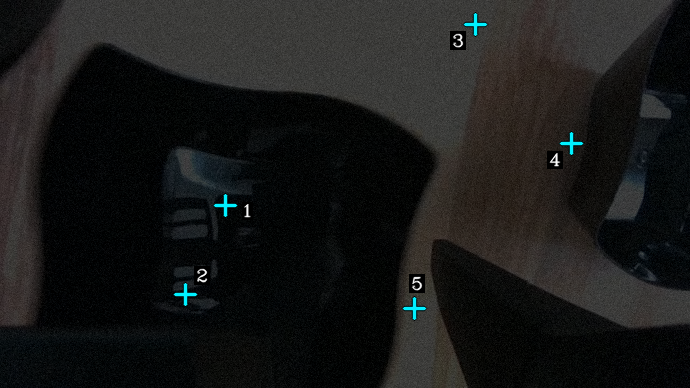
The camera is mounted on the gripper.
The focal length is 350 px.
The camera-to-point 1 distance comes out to 0.113 m.
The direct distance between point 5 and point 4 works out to 0.088 m.
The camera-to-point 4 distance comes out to 0.134 m.
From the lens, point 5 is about 0.129 m away.
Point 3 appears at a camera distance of 0.122 m.
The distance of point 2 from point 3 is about 0.135 m.
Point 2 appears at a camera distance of 0.113 m.
